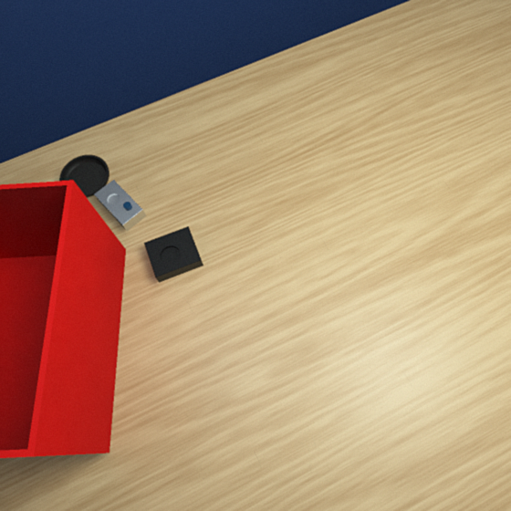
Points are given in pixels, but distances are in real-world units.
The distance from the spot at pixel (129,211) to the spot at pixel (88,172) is 109mm.
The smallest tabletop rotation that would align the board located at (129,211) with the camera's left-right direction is 47 degrees.
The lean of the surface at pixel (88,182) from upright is 90 degrees.
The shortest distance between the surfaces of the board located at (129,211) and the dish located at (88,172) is 6mm.
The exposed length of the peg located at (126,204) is 7mm.
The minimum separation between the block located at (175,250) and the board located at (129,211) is 42mm.
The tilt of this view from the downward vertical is 23 degrees.
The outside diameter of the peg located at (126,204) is 11mm.
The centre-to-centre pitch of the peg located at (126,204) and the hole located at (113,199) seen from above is 27mm.
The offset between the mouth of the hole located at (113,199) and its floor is 4mm.
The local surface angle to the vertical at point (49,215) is 0 degrees.
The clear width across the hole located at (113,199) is 18mm.
